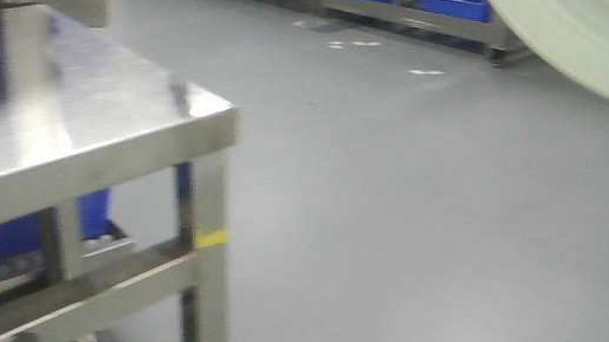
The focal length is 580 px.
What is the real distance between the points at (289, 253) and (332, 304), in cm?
24.0
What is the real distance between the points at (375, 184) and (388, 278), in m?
0.500
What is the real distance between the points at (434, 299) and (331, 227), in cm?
39.7
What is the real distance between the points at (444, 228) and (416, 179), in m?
0.281
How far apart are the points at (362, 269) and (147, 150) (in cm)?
115.8
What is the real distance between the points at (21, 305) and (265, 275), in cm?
105.6
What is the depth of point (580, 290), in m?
1.419
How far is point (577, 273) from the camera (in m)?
1.482
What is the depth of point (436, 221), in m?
1.711
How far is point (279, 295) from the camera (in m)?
1.431
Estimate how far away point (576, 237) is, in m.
1.649
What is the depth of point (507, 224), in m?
1.686
